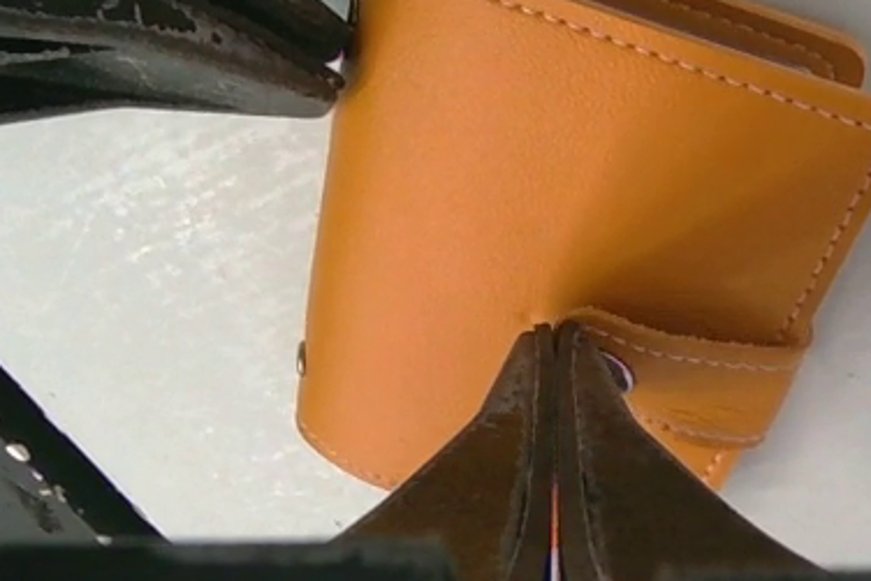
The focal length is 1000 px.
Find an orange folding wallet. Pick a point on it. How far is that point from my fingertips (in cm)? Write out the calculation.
Where the fingertips would meet: pixel (556, 352), depth ≈ 14.9 cm
Orange folding wallet: pixel (617, 156), depth ≈ 13.2 cm
Ahead = object depth − fingertip depth = 13.2 − 14.9 = -1.7 cm
Right of the fingertips ≈ 0.8 cm
Down from the fingertips ≈ -2.8 cm
Straight-line distance = √(ahead² + right² + down²) = √((-1.7)² + 0.8² + (-2.8)²) = 3.4 cm
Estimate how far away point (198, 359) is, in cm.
20.7
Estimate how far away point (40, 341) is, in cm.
21.4
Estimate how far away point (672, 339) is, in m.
0.14
